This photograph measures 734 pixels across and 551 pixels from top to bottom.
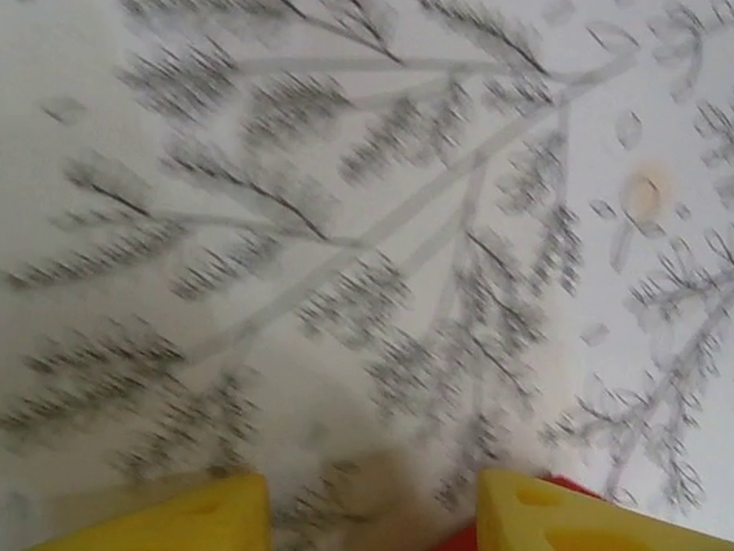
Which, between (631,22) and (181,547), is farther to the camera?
(631,22)

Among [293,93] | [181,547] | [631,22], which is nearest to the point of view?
[181,547]

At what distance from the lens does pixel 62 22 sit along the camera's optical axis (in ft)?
0.26

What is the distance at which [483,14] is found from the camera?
10.3cm

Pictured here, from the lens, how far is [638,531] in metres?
0.07

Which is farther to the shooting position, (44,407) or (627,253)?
(627,253)

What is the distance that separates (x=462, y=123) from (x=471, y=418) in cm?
5.2

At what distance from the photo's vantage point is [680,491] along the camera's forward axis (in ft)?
0.43

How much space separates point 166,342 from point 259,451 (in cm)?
2.3

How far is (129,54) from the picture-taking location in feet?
0.27

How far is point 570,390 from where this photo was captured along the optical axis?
11.6cm

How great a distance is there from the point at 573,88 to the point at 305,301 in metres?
0.06

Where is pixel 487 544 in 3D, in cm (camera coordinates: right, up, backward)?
(1.7, -3.9, -8.6)

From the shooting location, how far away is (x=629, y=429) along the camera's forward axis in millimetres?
123

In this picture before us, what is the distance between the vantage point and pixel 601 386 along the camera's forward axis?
0.12 m

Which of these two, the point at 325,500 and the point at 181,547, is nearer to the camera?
the point at 181,547

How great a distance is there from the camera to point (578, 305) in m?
0.12

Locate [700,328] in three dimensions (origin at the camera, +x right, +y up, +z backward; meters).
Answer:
(0.071, -0.011, -0.128)

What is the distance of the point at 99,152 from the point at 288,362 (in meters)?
0.04

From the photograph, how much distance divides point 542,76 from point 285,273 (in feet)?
0.19

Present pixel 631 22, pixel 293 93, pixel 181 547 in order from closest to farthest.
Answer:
1. pixel 181 547
2. pixel 293 93
3. pixel 631 22

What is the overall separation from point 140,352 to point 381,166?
0.05 metres

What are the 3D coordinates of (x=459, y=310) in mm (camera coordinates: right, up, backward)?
(16, -6, -105)
